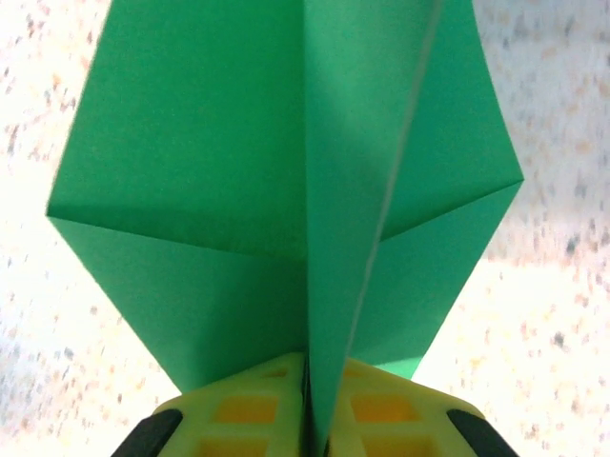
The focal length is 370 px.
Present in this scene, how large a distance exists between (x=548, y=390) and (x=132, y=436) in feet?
0.432

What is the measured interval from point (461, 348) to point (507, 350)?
0.015m

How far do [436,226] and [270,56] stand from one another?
48 millimetres

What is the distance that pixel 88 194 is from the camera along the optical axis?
6.7 cm

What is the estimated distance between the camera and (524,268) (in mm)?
117

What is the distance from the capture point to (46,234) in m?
0.147

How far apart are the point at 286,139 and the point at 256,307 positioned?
0.034m

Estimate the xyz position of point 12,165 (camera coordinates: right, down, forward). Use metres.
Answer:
(-0.113, -0.026, 0.141)

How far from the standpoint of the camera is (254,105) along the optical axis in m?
0.071

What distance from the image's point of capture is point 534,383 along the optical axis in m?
0.126

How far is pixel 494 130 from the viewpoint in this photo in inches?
3.28

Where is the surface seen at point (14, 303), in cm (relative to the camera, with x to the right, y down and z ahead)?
(-12.5, 3.0, 15.8)

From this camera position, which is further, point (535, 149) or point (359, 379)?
point (535, 149)

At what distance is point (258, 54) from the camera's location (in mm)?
71

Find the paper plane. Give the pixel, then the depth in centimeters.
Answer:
[238, 171], 7.1 centimeters

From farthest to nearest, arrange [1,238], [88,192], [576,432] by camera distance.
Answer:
[1,238] → [576,432] → [88,192]

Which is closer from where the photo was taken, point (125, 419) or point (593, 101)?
point (593, 101)

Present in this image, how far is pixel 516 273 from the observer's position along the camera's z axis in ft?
0.388
